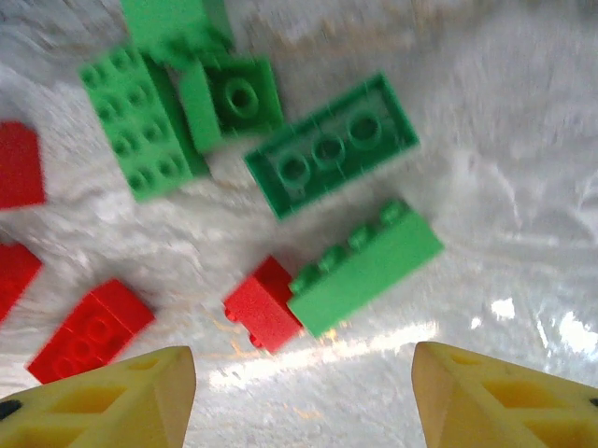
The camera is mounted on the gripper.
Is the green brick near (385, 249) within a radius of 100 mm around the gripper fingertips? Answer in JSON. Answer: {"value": true}
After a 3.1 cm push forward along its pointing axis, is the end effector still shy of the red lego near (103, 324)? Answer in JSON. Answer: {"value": true}
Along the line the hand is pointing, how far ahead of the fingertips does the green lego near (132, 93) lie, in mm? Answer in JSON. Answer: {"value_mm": 93}
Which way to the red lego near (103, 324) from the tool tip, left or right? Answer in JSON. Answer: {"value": "left"}
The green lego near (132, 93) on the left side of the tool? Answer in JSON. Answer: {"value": true}
